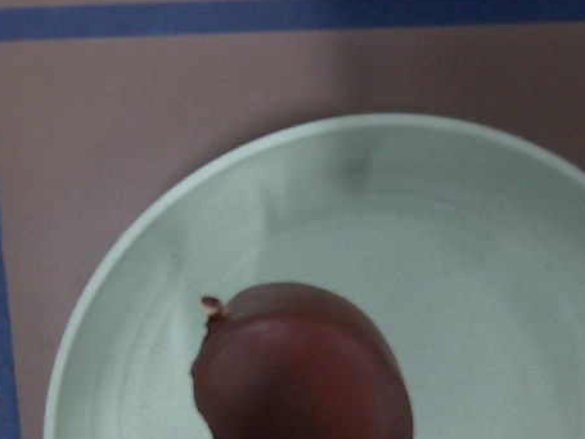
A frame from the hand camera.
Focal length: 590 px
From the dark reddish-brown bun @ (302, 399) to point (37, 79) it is 5.1in.
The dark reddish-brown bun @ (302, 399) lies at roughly 5.0in from the camera.
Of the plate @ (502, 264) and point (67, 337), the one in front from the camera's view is point (67, 337).
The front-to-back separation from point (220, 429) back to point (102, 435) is 2.2in.
